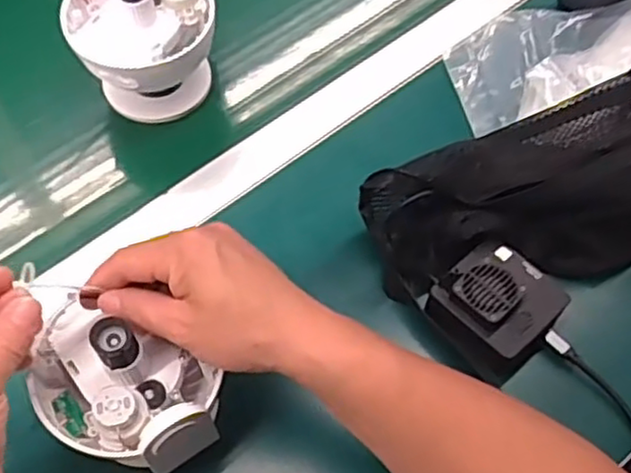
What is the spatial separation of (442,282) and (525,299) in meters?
0.059

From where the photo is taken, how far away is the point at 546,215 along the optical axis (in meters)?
0.510

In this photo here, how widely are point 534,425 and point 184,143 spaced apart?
413 millimetres

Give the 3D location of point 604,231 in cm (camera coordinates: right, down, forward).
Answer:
(21.5, -0.1, 52.5)

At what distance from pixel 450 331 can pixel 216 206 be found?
21.6cm

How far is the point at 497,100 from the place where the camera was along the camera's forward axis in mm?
615

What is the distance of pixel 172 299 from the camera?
15.20 inches

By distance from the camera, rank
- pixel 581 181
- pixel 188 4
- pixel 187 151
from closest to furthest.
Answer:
1. pixel 581 181
2. pixel 188 4
3. pixel 187 151

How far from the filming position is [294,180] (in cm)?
59.5

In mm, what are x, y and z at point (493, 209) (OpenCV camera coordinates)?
(126, -16, 503)

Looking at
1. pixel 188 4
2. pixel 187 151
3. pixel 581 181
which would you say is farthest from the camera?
pixel 187 151

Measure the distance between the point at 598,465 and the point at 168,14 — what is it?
45.2 centimetres

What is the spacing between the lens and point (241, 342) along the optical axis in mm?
369

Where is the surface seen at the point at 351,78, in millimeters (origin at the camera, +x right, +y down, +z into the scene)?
(32, -137, 663)

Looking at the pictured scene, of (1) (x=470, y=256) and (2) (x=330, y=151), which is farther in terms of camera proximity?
(2) (x=330, y=151)

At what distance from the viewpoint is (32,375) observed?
41.3 centimetres

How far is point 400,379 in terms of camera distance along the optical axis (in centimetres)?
36.1

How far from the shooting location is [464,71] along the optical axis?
627 mm

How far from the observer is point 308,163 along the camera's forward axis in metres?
0.603

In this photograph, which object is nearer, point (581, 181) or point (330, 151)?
point (581, 181)

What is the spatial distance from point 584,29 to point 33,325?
51.7cm

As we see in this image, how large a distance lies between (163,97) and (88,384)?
0.966ft
